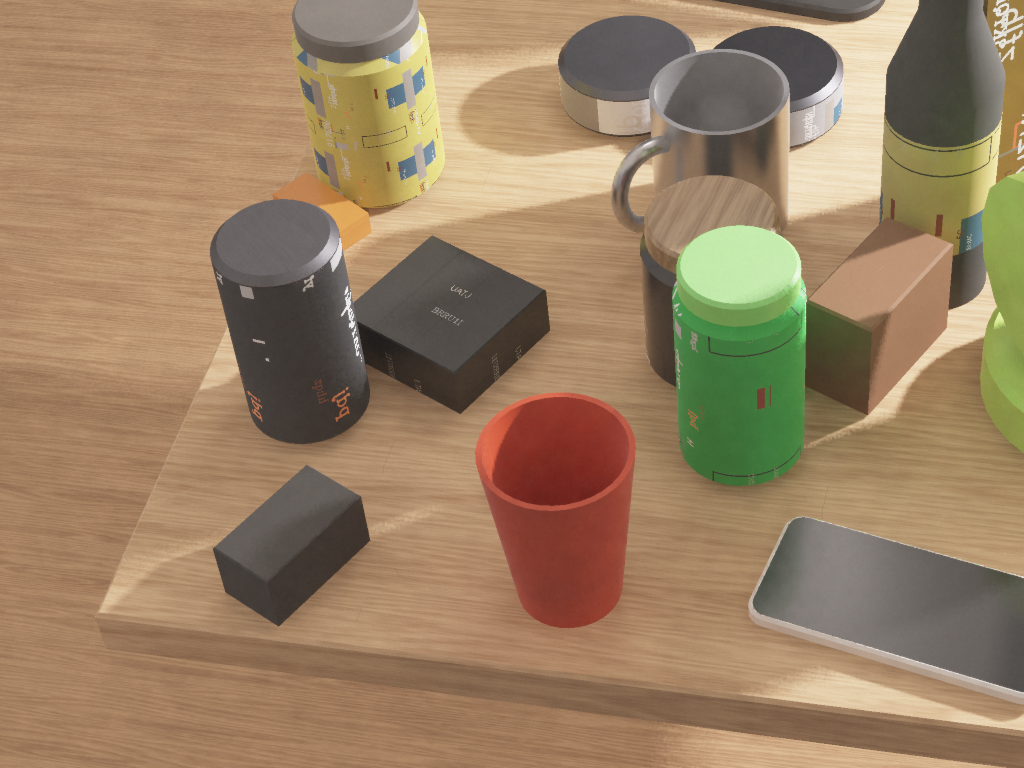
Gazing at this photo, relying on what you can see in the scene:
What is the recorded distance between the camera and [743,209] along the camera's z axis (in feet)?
3.521

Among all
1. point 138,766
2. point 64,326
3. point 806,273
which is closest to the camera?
point 806,273

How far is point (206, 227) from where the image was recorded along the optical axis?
262.2cm

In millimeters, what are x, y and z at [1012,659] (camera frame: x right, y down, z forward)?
(232, 128, 972)

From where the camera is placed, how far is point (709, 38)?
1342 mm

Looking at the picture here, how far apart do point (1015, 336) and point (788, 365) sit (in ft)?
0.413

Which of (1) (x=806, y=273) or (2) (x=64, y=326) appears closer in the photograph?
(1) (x=806, y=273)

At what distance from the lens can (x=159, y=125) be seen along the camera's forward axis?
277.9cm

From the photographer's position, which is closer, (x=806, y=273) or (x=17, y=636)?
(x=806, y=273)

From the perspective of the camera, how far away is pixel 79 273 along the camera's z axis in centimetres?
258.2

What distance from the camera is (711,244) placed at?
3.319ft

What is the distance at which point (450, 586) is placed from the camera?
1043mm

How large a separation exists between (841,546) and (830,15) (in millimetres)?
444

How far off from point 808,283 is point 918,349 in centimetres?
8.5

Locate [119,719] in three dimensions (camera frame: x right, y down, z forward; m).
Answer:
(-0.393, 0.336, 2.097)

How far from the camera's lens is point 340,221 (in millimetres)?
1224

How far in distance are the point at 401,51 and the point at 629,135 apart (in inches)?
6.53
